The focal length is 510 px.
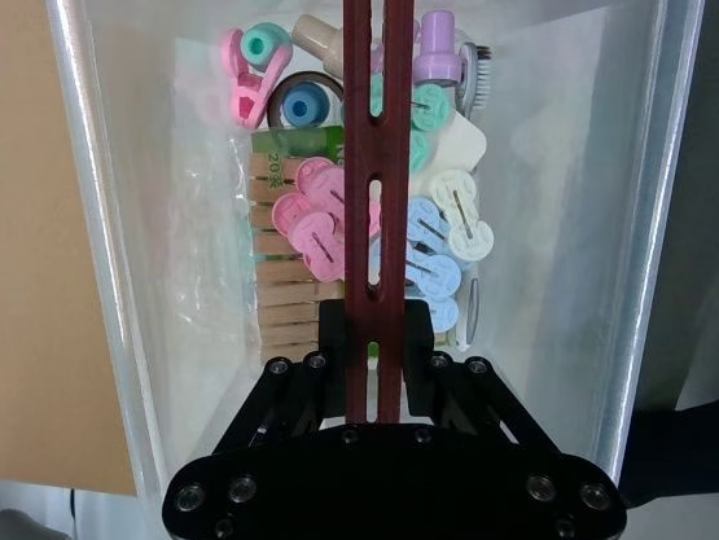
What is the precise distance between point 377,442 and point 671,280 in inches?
41.72

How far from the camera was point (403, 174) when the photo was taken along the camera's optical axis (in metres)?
0.156

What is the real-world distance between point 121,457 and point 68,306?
16.2 cm

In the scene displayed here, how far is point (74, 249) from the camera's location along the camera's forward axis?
1.451 feet

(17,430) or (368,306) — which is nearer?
(368,306)

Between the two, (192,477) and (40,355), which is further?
(40,355)

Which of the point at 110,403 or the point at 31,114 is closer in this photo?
the point at 31,114

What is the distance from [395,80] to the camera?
0.149 metres

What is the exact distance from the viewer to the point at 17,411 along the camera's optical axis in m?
0.484

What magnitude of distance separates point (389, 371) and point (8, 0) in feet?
1.436

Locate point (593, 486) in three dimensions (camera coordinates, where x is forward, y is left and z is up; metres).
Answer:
(0.112, -0.051, -0.047)

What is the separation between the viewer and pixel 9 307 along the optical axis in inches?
17.95

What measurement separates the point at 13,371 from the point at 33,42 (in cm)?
30.0

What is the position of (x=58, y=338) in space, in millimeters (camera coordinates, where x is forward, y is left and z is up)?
(465, 283, -65)

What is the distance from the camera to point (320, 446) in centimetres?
12.0

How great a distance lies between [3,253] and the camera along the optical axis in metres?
0.442

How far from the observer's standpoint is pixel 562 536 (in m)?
0.101
